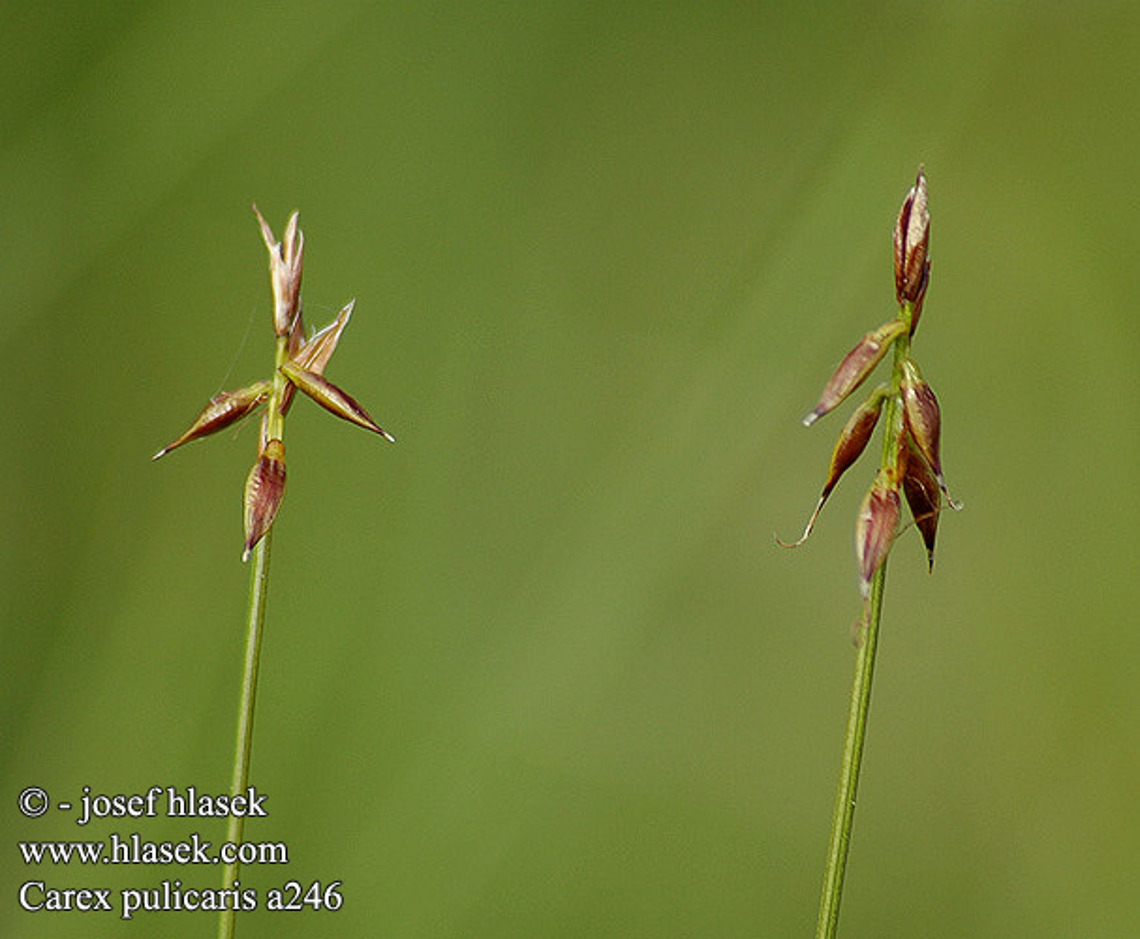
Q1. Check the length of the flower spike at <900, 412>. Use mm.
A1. about 16 mm

